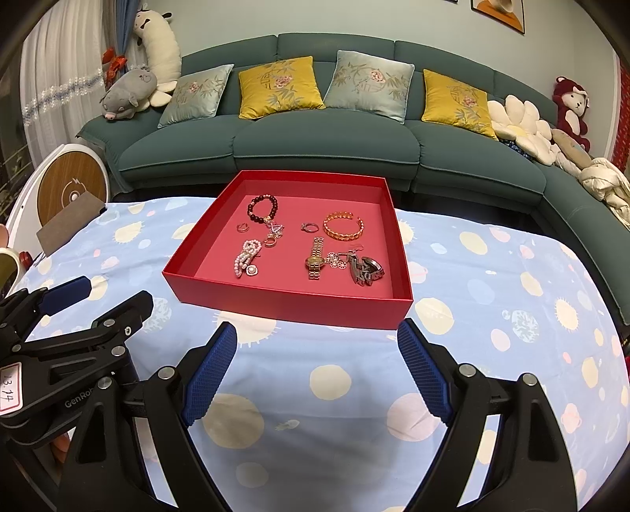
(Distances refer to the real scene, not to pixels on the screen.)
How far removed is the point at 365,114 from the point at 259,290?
104.7 centimetres

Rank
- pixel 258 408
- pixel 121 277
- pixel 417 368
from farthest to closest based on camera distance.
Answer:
pixel 121 277, pixel 258 408, pixel 417 368

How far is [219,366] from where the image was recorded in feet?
0.280

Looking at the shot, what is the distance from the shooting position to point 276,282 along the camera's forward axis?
0.879 ft

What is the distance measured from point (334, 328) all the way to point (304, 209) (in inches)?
8.23

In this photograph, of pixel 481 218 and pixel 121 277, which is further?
pixel 481 218

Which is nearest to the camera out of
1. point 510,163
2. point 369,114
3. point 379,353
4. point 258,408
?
point 258,408

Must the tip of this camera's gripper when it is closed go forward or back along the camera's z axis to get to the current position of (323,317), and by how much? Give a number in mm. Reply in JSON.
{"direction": "forward", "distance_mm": 87}

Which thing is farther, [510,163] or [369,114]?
[369,114]

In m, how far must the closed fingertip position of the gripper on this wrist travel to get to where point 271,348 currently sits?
0.101

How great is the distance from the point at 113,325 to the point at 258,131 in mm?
915

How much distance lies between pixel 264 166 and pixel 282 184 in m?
0.527

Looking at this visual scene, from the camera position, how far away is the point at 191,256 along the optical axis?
26.0 cm

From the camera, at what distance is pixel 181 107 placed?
1.011 m

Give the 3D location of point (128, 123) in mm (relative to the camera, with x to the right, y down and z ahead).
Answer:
(-1023, -724, 884)

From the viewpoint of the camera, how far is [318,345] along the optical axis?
0.210m

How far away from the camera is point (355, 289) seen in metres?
0.261

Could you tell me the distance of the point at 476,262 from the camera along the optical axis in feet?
0.947

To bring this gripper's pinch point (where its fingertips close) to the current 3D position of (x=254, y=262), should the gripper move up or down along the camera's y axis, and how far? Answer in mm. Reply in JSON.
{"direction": "up", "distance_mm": 28}

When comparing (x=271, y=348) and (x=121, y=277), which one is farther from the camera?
(x=121, y=277)

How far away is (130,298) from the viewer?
112 millimetres

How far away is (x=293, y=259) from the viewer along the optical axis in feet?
0.968

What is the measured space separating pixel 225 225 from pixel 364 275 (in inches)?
8.48

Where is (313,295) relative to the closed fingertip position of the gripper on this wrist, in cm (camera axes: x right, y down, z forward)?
(-0.2, -0.4, 6.5)

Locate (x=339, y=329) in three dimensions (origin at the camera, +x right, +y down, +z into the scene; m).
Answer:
(0.023, 0.071, 0.223)

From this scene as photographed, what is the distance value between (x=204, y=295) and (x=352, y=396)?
16.8 centimetres

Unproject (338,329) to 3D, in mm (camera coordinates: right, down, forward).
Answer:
(22, 71, 223)
